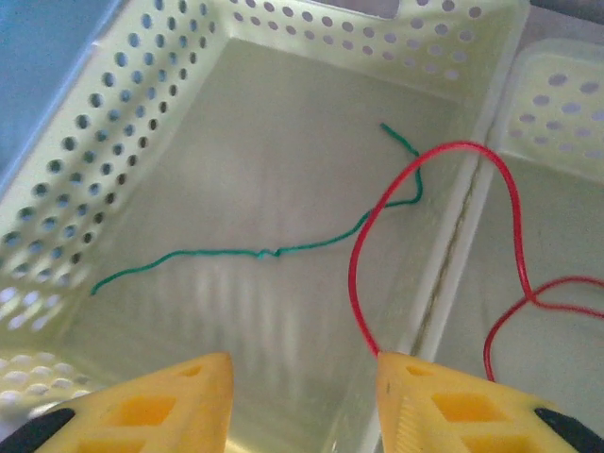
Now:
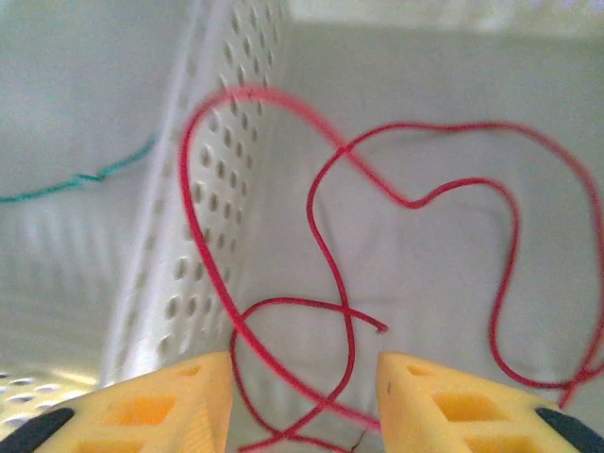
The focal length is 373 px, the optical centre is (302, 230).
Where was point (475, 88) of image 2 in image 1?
out of view
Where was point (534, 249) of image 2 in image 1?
out of view
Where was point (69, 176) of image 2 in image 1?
[247, 245]
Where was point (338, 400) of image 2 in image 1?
out of view
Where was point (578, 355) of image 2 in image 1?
out of view
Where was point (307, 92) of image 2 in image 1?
[484, 225]
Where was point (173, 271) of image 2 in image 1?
hidden
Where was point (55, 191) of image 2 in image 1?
[230, 254]
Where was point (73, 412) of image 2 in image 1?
on the gripper
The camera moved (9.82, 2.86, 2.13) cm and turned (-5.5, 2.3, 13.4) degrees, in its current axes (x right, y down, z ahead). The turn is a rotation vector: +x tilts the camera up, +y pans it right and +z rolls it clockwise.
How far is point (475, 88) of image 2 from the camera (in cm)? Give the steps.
Same point in image 1: out of view, so can't triangulate
Estimated depth ≈ 20.5 cm
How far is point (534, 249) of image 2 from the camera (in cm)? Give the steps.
Same point in image 1: out of view, so can't triangulate
Estimated depth ≈ 18.7 cm
